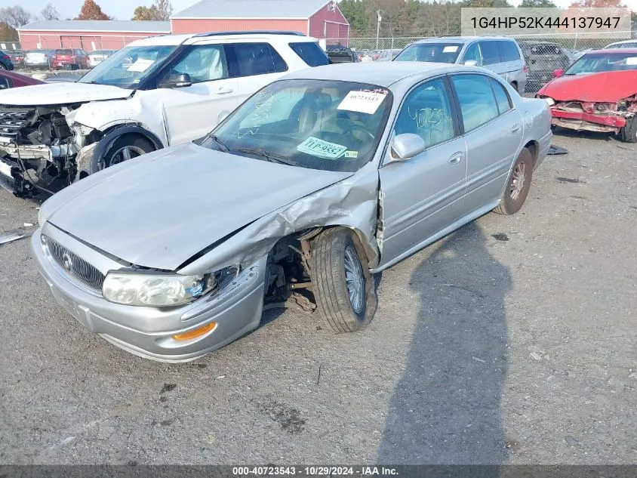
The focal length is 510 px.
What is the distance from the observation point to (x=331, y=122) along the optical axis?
12.6ft

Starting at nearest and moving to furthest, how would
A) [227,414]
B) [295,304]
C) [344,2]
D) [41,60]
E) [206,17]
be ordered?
[227,414] → [295,304] → [41,60] → [206,17] → [344,2]

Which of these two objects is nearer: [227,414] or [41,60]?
[227,414]

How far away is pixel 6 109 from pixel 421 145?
16.6 feet

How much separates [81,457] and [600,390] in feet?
9.52

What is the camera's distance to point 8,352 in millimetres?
3340

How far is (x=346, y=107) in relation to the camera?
387 cm

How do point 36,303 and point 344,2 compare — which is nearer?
point 36,303

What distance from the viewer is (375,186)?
347cm

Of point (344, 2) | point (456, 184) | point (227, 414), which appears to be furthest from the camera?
point (344, 2)

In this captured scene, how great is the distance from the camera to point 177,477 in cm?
243

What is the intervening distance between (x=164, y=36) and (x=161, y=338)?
18.6ft

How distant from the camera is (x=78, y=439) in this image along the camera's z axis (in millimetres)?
2642

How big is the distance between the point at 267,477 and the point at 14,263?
348 centimetres

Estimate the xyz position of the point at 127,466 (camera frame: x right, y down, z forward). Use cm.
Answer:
(-94, 112, 249)

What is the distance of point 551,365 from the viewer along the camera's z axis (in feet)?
10.6

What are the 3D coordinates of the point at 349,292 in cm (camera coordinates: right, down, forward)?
(22, 37, 349)

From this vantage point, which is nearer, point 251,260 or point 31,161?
point 251,260

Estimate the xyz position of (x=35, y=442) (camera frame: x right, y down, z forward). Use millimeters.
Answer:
(-1464, 1052, 2620)

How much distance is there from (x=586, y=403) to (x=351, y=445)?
1397 mm

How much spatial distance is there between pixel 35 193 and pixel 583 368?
6.11 meters

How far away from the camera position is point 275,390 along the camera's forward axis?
3018mm

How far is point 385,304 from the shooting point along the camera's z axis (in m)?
3.93
